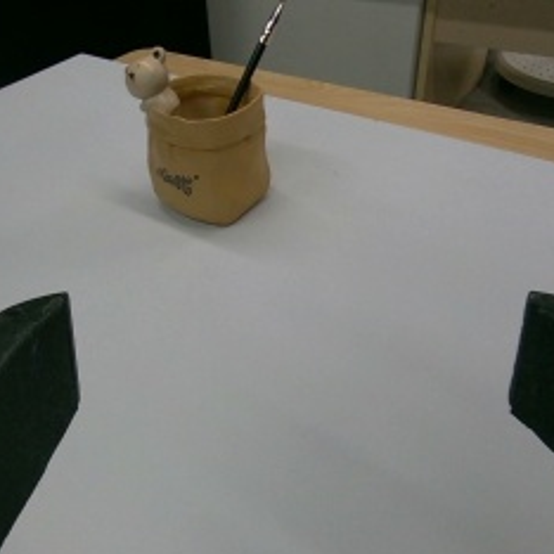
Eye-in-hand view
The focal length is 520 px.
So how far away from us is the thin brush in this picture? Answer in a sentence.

That's 33.2cm.

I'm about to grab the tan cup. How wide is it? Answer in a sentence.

It's about 7.5cm across.

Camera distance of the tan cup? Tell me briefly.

About 31.5cm.

